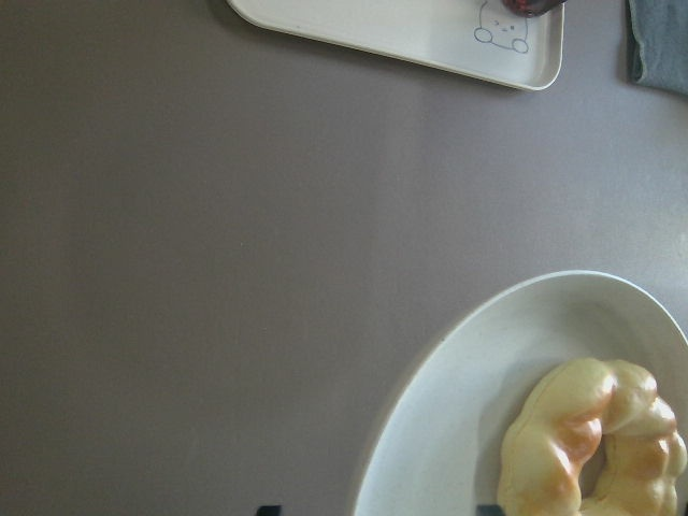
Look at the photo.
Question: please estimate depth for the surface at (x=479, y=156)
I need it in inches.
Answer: 17.0 in.

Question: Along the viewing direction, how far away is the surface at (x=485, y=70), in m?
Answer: 0.430 m.

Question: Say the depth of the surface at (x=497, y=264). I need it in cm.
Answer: 44.1 cm.

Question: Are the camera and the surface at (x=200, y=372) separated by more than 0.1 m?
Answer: Yes.

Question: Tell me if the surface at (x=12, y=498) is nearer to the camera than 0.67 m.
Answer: Yes.

